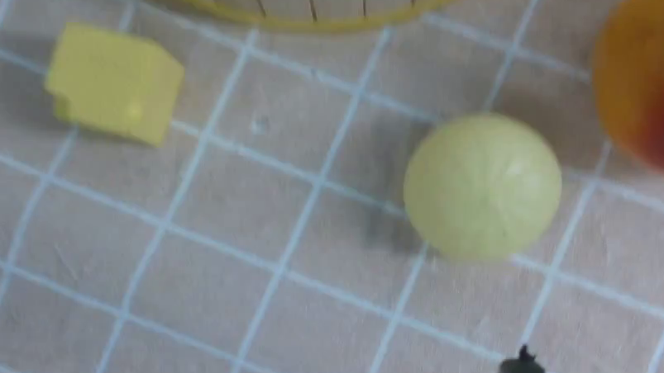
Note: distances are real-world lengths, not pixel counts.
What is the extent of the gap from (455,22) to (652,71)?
0.08 m

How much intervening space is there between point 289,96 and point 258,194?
0.04 m

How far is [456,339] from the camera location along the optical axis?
11.05 inches

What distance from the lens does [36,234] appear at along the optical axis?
30.1 cm

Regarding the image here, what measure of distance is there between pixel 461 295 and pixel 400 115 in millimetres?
73

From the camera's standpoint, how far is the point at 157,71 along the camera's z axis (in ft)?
0.89

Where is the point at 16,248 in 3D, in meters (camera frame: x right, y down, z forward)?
(-0.126, 0.025, 0.302)

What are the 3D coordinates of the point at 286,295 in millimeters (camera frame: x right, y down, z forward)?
(-17, 42, 286)

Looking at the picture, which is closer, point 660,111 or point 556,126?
point 660,111

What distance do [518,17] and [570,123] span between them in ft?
0.15

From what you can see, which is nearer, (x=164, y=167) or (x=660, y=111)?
(x=660, y=111)

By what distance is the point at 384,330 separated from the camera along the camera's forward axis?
283mm

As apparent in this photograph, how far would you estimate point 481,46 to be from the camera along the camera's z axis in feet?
0.94

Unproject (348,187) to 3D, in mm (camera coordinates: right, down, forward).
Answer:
(6, 0, 289)

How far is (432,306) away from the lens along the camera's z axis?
0.928 feet

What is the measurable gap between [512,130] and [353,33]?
7.9 centimetres

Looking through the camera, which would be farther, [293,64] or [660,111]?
[293,64]

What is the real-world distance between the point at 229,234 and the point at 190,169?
0.098 feet

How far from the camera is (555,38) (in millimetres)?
286

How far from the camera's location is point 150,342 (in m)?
0.29

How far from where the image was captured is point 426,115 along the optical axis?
0.940ft
